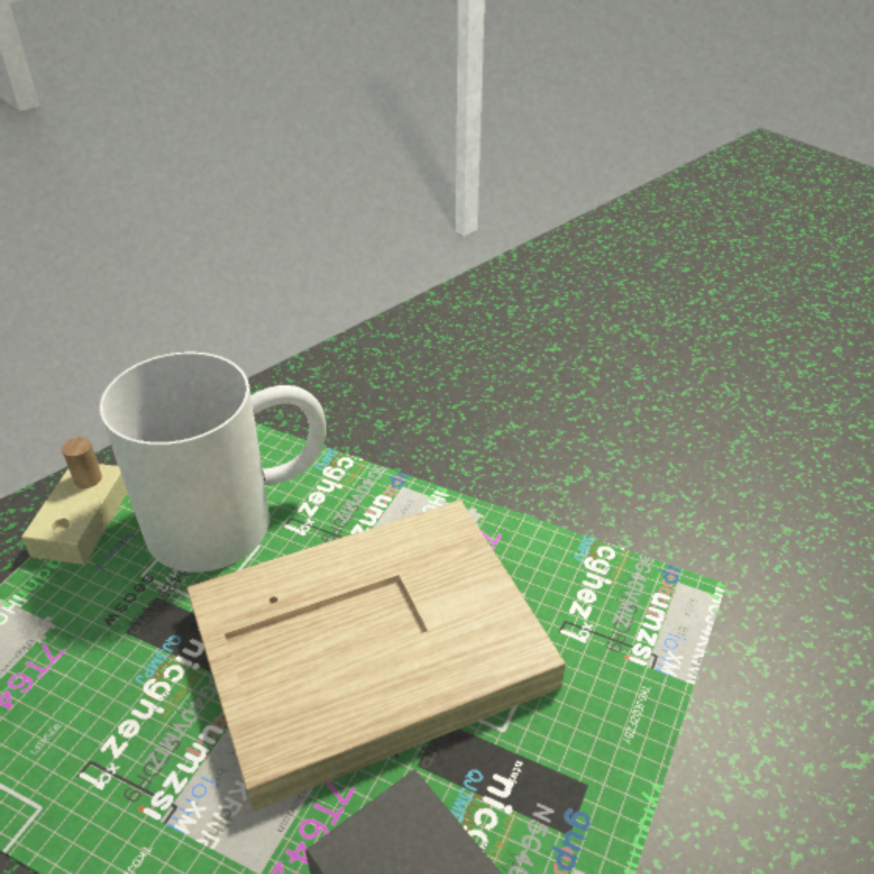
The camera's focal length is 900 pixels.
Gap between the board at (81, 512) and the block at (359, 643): 7.6 cm
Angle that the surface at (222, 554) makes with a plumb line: 1 deg
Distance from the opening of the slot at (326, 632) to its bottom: 0.4 cm
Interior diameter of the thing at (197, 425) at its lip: 7.4 cm
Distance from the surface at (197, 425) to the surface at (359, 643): 17.0 cm
